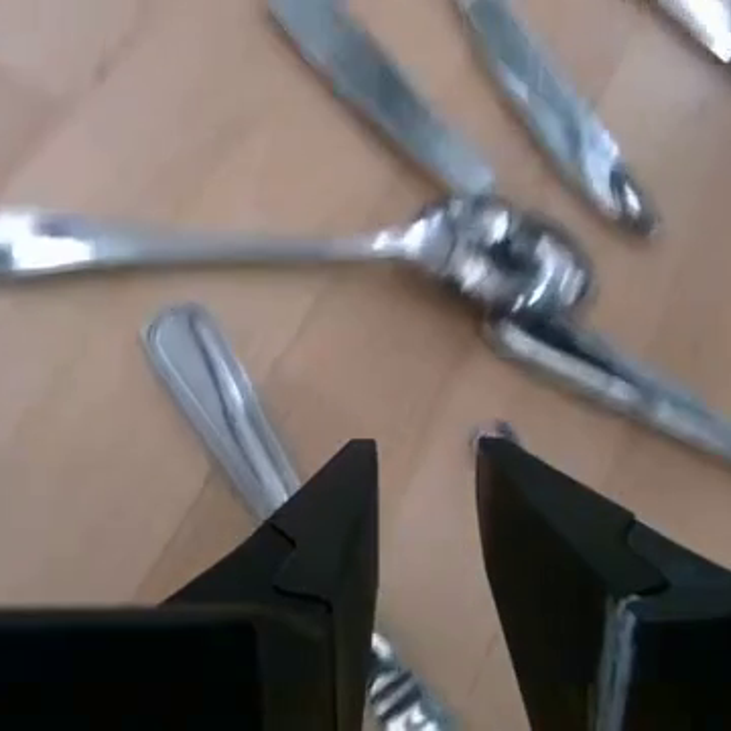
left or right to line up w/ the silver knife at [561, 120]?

right

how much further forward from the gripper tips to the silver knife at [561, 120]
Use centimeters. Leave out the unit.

13.5

